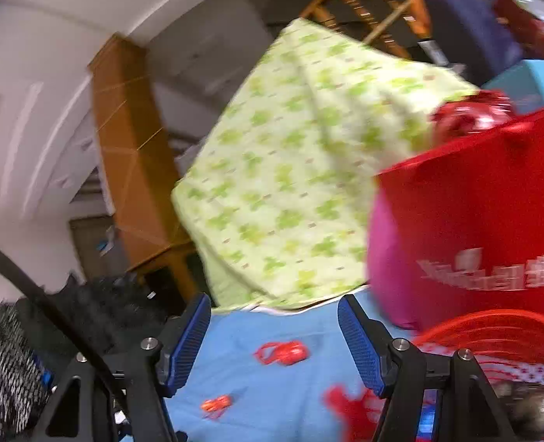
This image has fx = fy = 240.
[request] How far from the camera would you say the point at [212, 91] is (m)?
[reply] 3.16
[request] Need the closer of the point at [187, 80] and the point at [333, 145] to the camera.
[reply] point at [333, 145]
[request] At what distance from the camera does the point at [80, 252] appear (m)?
[reply] 3.33
[request] What's the 3D distance the point at [80, 252] to the point at [159, 200] (m)?
[reply] 3.65
